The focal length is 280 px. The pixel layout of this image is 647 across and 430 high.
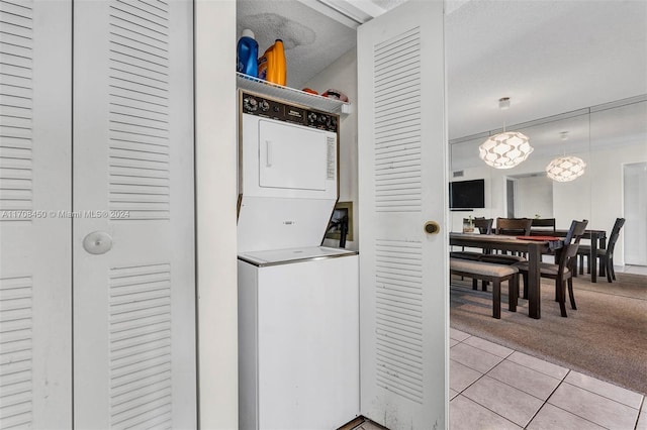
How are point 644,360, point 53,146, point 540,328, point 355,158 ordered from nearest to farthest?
1. point 53,146
2. point 355,158
3. point 644,360
4. point 540,328

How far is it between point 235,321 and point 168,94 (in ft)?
3.12

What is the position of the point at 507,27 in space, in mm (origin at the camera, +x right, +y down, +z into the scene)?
(1459, -1483, 2176)

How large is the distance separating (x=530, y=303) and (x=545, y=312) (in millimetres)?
346

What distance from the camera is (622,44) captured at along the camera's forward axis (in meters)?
2.39

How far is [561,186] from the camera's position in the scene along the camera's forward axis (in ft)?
13.1

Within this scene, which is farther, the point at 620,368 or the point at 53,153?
the point at 620,368

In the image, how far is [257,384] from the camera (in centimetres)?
125

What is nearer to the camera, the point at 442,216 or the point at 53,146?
the point at 53,146

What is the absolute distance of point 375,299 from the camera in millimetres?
1567

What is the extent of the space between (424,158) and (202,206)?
3.47ft

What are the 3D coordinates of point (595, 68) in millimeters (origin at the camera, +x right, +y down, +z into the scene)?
(2753, -1486, 2781)

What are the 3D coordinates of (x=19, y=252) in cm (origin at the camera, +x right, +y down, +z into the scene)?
(-91, 11, 82)

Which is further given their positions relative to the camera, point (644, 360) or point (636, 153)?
point (636, 153)

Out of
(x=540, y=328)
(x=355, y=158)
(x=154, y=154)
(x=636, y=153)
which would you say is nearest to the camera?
(x=154, y=154)

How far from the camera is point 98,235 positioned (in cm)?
93

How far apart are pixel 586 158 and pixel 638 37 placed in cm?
200

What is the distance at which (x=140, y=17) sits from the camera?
1.00m

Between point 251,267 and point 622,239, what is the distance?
191 inches

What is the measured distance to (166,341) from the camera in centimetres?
105

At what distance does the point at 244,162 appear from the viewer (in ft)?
4.70

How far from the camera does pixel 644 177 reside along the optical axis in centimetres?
332

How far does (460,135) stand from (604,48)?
2.52 metres
